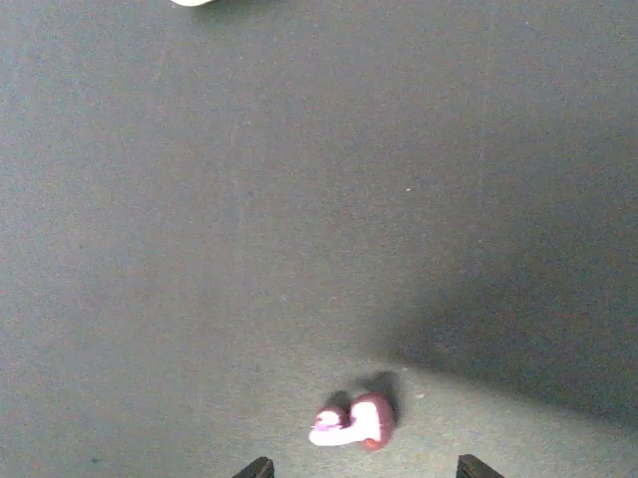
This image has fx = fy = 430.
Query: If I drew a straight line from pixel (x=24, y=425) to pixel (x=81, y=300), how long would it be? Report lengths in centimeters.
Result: 7.1 cm
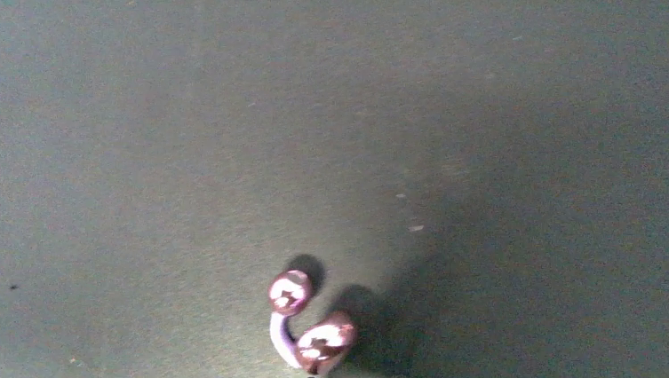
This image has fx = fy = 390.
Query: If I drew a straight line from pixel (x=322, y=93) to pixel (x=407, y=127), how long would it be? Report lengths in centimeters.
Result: 2.8 cm
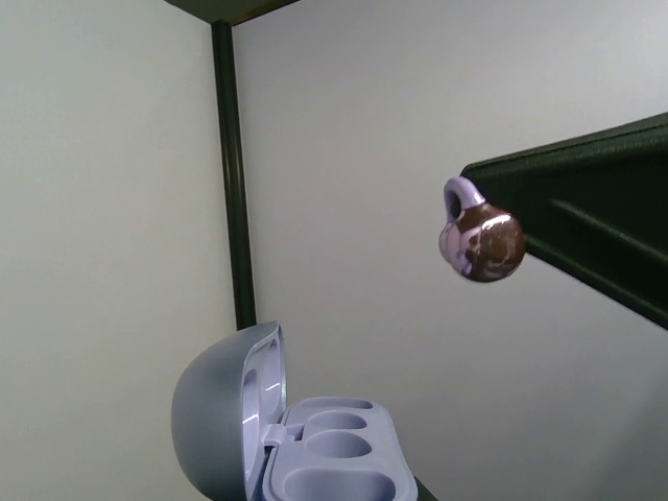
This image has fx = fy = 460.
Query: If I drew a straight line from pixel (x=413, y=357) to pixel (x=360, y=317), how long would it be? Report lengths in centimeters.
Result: 11.4 cm
